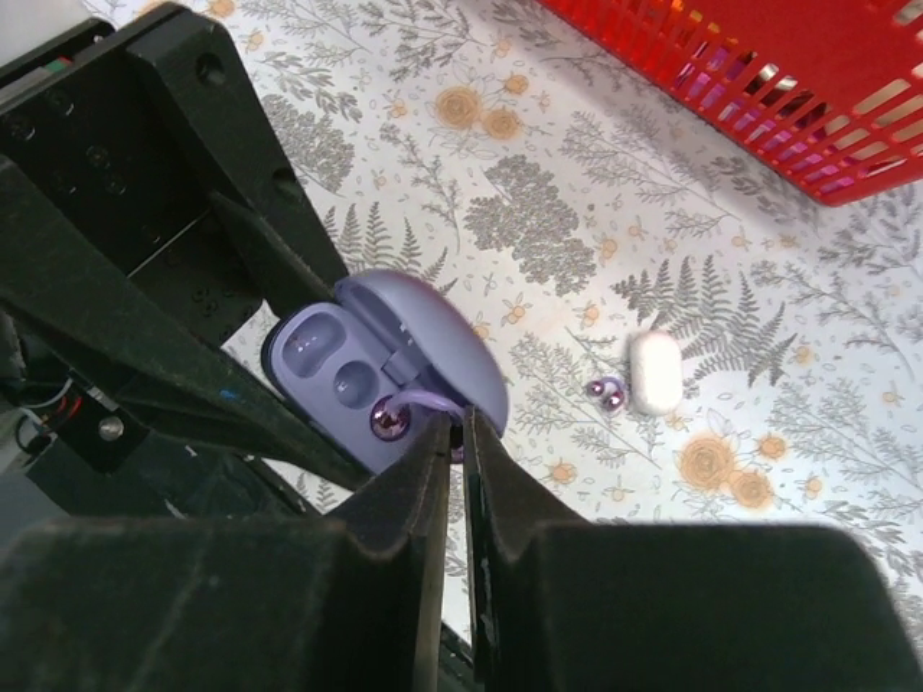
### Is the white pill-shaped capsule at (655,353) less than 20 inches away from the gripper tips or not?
yes

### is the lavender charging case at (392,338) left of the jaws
yes

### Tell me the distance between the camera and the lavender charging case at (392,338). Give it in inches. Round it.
That's 6 inches.

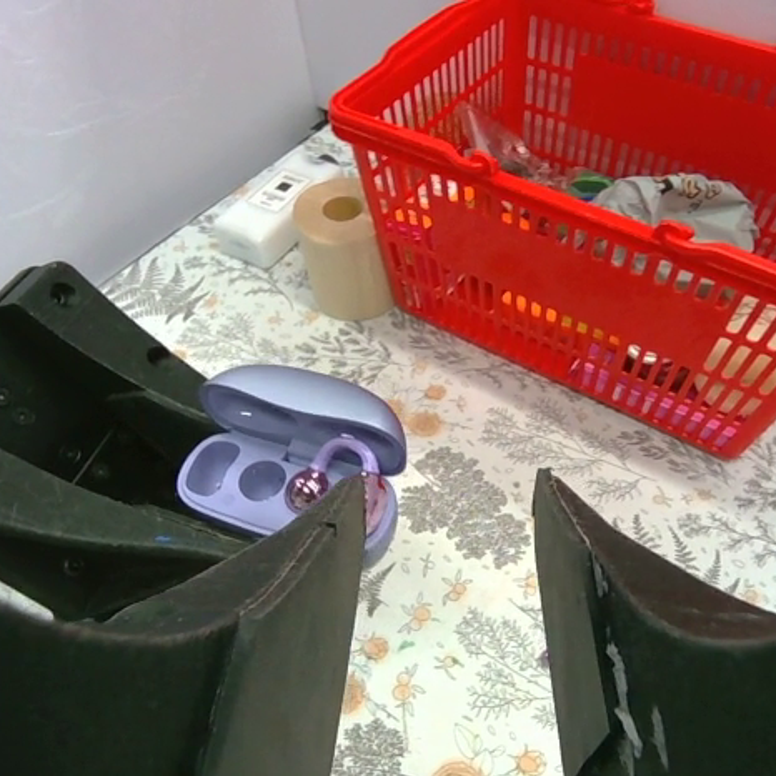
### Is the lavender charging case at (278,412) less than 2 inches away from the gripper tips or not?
no

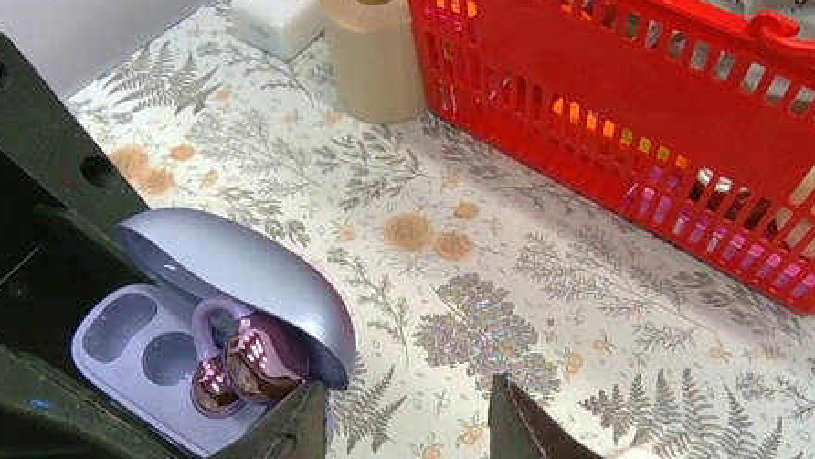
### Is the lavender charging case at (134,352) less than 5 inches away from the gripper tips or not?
yes

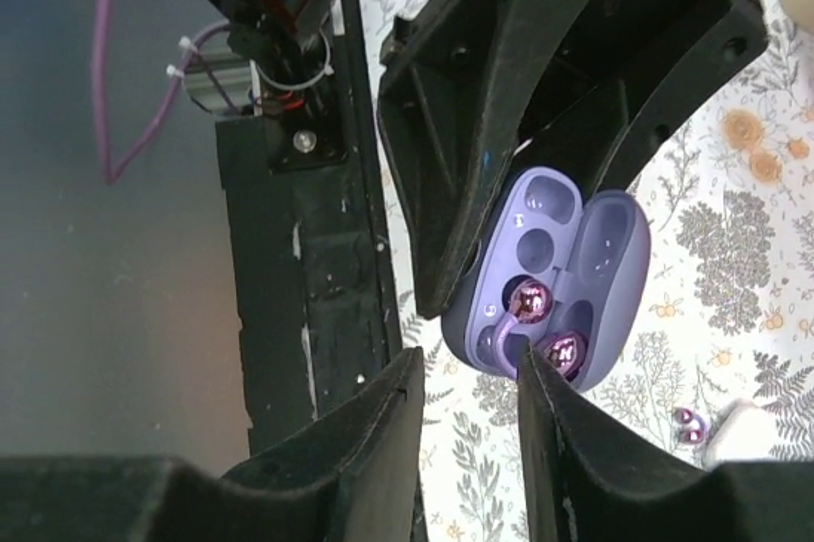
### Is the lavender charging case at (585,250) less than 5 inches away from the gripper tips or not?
yes

